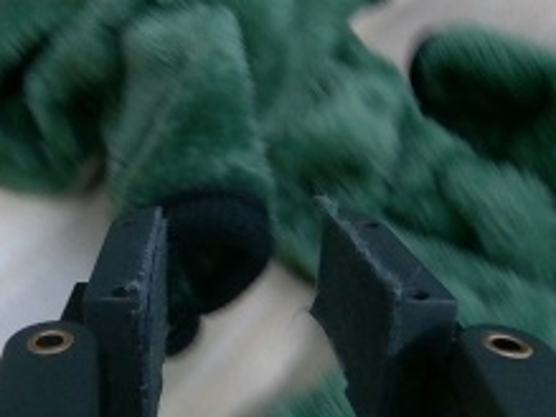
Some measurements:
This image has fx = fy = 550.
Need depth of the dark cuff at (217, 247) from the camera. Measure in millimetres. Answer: approx. 134 millimetres
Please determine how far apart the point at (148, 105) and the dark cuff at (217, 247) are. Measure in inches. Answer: approx. 1.6 inches
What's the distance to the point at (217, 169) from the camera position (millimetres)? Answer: approx. 133 millimetres
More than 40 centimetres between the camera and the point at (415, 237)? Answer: no
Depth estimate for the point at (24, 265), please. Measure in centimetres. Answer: approx. 15.6 centimetres
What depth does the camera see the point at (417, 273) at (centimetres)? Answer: approx. 8.2 centimetres
